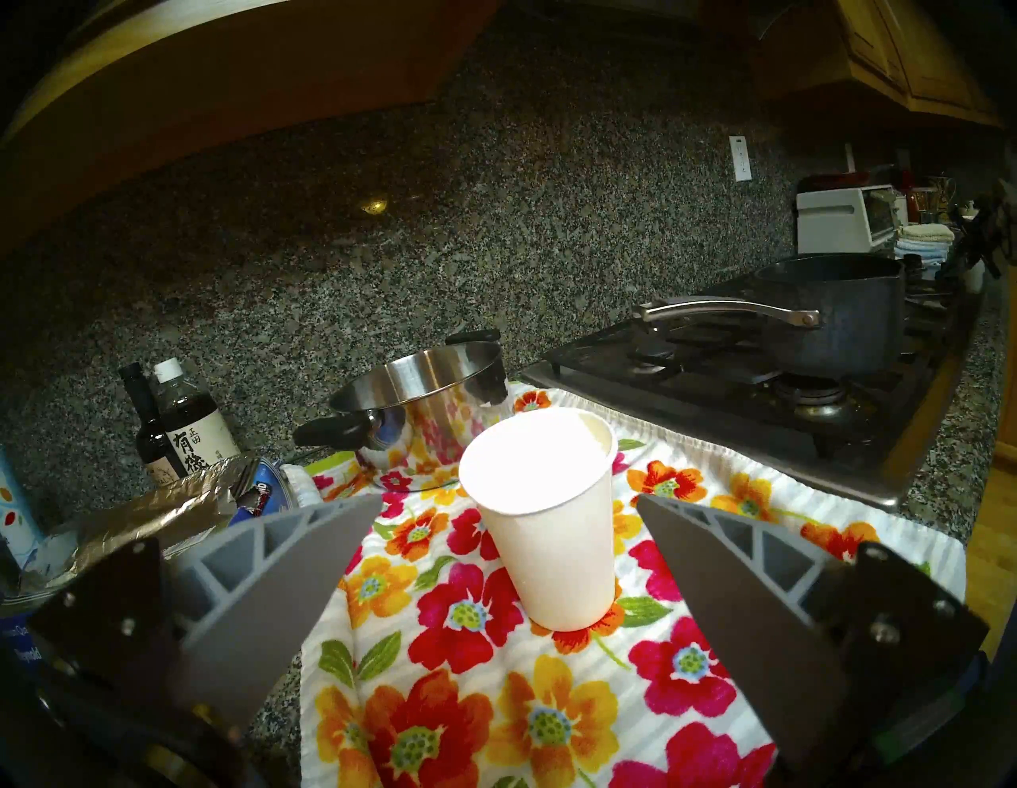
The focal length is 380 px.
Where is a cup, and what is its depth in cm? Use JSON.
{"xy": [544, 518], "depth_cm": 16.6}
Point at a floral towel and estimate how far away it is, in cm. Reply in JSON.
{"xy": [472, 659], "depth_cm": 20.6}
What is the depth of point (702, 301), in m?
0.32
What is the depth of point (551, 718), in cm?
16.5
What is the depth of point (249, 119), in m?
0.40
